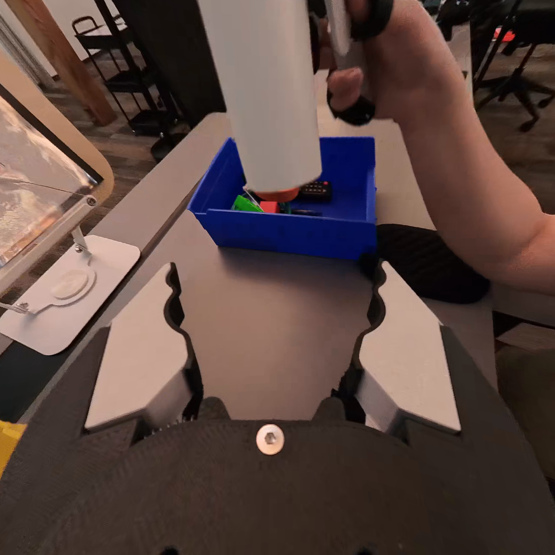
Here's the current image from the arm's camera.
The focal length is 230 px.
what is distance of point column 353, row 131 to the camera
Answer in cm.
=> 64.4
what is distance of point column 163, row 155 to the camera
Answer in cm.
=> 184.4
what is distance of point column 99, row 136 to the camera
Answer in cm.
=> 232.4
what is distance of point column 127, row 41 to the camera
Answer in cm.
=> 159.0
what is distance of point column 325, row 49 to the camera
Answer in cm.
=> 22.1
